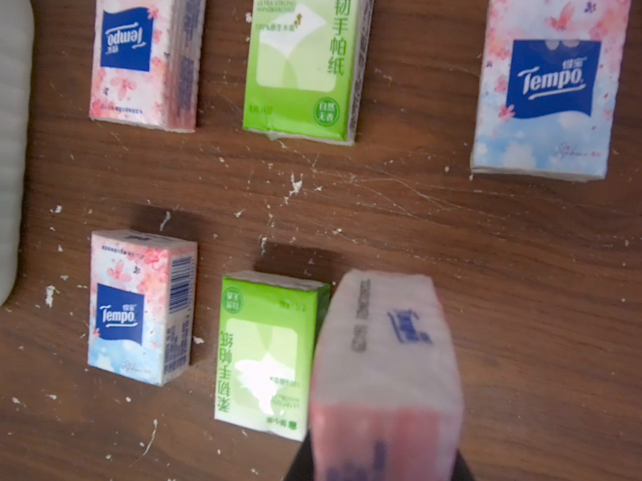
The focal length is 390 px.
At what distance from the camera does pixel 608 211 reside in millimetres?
166

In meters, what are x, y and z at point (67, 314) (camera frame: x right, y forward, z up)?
(-0.169, 0.281, -0.046)

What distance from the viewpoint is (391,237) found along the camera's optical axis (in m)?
0.201

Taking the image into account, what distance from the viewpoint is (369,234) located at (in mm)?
205

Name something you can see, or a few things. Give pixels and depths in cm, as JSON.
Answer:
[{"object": "pink packet", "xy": [388, 355], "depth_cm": 7.2}, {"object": "green packet", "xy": [268, 355], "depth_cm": 19.9}]

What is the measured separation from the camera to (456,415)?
6.1cm

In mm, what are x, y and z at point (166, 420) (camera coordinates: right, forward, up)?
(-96, 261, -106)

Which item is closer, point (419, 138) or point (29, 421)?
point (419, 138)

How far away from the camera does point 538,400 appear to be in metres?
0.183

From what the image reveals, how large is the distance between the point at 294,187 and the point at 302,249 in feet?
0.108

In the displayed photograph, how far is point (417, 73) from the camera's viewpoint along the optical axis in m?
0.190

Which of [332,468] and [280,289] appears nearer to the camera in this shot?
[332,468]

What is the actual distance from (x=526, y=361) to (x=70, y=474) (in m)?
0.310

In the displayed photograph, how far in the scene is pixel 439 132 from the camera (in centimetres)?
18.8

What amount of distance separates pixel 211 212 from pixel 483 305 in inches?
6.32

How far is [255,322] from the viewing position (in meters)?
0.200

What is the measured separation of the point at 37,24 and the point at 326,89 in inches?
8.66

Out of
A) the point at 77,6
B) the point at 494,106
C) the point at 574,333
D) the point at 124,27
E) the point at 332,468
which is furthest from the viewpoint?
the point at 77,6
